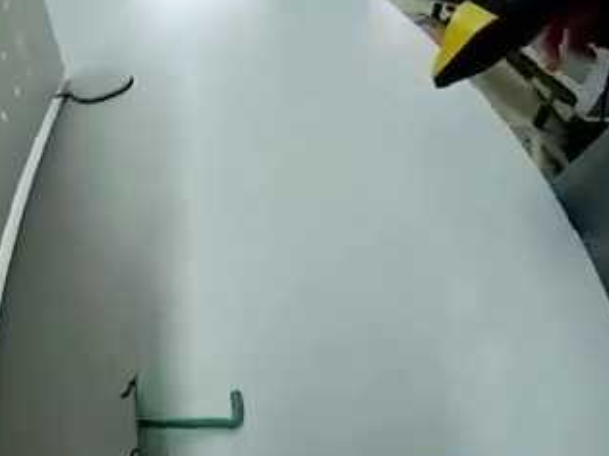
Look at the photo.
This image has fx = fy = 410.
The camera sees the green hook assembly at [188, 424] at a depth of 5.4 inches.
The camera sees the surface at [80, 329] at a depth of 6.1 inches.
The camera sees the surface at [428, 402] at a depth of 6.2 inches.
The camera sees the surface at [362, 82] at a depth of 12.4 inches.
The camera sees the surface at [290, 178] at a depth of 9.1 inches.
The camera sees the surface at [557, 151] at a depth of 61.4 inches.
